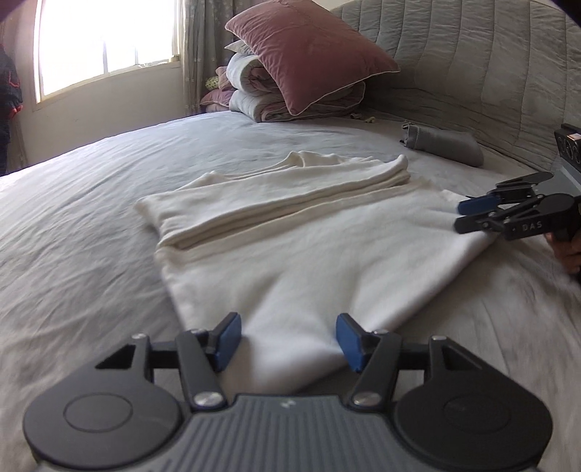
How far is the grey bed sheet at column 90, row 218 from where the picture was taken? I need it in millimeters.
306 millimeters

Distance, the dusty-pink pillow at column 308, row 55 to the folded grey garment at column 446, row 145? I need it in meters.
0.517 meters

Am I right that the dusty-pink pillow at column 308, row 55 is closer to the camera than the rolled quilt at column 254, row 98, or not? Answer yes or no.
Yes

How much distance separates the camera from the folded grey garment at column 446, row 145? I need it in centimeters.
49.8 centimeters

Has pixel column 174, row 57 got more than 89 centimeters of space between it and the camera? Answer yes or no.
Yes

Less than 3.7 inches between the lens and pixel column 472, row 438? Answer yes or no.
Yes

